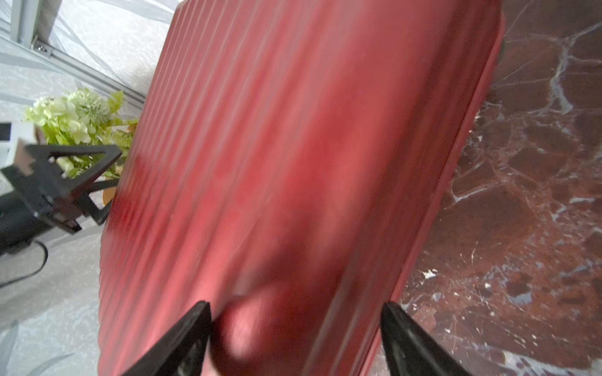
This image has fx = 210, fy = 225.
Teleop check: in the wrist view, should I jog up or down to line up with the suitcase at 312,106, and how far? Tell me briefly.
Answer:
Estimate: 77 mm up.
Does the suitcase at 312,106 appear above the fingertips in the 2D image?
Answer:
Yes.
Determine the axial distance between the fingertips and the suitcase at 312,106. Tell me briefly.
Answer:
Roughly 33 mm ahead of the tips.
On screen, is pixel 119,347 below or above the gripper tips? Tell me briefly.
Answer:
In the picture, pixel 119,347 is below the gripper tips.
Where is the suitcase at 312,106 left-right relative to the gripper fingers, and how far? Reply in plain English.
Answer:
7 mm to the right to line up with the suitcase at 312,106.
